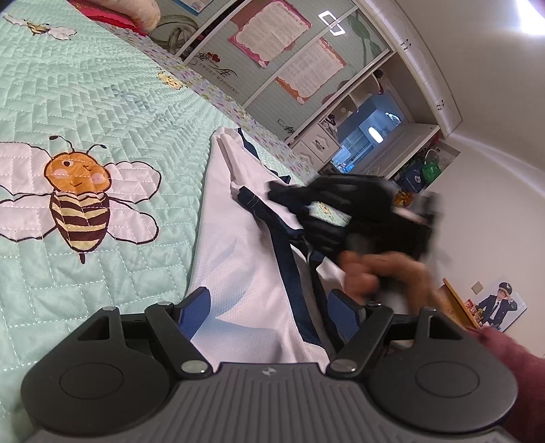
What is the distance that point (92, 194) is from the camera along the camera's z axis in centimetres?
13.1

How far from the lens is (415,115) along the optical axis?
2.733 meters

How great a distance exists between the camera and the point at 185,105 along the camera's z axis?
18.01 inches

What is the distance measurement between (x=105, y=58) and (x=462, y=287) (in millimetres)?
2481

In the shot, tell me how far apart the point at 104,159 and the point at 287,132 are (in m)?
2.387

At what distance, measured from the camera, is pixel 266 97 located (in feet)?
6.900

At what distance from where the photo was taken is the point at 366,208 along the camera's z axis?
0.739 feet

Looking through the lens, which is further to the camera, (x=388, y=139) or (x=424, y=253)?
(x=388, y=139)

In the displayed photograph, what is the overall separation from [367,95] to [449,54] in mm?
1143

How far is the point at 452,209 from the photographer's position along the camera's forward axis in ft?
6.835

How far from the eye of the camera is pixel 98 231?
119mm

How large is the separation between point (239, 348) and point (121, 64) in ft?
1.624

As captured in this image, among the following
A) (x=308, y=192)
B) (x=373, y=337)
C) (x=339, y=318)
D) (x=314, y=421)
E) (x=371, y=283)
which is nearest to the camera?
(x=314, y=421)

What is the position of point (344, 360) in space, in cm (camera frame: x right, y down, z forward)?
(2.1, 3.6, 6.2)

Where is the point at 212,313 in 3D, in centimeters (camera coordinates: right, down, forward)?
(-3.4, 4.9, 14.2)

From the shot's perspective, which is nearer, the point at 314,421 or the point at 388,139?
the point at 314,421

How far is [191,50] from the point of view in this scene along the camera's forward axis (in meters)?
1.713

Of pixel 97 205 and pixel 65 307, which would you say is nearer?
pixel 65 307

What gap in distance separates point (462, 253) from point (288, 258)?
7.588 feet

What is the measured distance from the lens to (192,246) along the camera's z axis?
181 mm

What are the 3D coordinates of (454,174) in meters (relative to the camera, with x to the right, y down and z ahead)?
(2.070, -0.625, 2.226)

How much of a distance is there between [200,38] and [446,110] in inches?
112.34

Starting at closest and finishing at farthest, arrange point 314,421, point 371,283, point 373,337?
point 314,421
point 373,337
point 371,283
